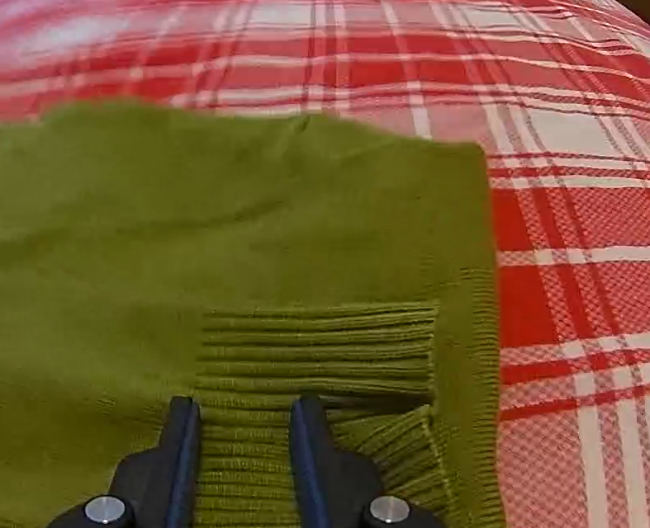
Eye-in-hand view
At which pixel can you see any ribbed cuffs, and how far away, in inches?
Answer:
[319, 357], 4.8 in
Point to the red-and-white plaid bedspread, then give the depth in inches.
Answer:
[649, 291], 6.4 in
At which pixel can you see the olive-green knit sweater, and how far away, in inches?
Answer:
[71, 291], 5.6 in
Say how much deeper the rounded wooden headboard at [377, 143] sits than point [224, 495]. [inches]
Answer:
rounded wooden headboard not found
